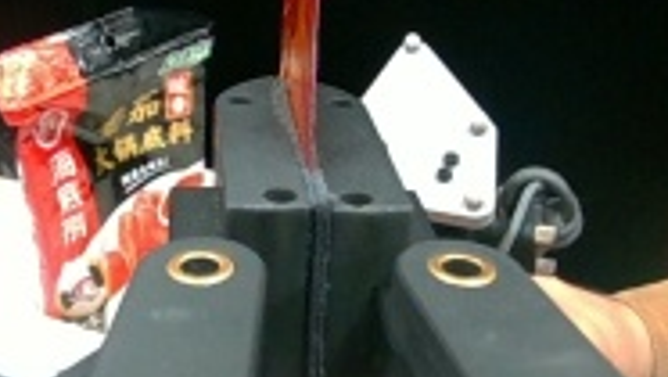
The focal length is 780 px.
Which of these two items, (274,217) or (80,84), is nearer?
(274,217)

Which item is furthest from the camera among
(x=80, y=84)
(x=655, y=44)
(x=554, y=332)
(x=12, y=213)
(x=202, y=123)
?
(x=655, y=44)

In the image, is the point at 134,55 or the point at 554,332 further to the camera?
the point at 134,55

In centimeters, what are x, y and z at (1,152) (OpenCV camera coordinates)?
(-66.9, -7.2, 149.7)

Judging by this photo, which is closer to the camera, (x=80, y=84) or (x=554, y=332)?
(x=554, y=332)

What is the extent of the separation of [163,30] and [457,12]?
696mm

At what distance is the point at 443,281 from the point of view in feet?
0.26

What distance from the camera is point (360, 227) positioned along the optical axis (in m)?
0.09

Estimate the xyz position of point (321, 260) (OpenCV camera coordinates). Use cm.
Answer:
(-0.2, 0.8, 8.9)

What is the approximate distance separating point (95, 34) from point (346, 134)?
1.135ft

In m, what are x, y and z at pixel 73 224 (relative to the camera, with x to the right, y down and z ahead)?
(-0.153, 0.021, 0.442)

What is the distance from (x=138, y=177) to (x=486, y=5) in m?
0.70

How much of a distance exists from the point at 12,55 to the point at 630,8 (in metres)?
0.82

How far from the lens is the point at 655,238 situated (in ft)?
3.59

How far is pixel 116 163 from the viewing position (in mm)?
468

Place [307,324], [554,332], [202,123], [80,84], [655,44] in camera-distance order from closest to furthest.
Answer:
[554,332] → [307,324] → [80,84] → [202,123] → [655,44]

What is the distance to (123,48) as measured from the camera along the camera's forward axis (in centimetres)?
42.6

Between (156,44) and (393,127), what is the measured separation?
23.5cm

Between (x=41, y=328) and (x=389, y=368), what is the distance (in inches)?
19.21

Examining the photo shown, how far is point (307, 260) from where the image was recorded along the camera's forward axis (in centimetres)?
8.9

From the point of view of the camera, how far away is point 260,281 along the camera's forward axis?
0.248 ft

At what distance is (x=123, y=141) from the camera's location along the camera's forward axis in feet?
1.54

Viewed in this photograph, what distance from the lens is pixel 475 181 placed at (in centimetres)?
23.3
